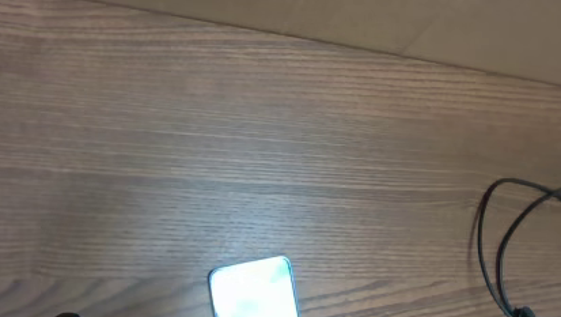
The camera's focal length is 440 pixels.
- distance from camera to pixel 152,56: 17.1 inches
- nearer to lens (pixel 510,127 / pixel 16,222): Pixel 16,222
- pixel 419,82 or pixel 163,79 in front: Pixel 163,79
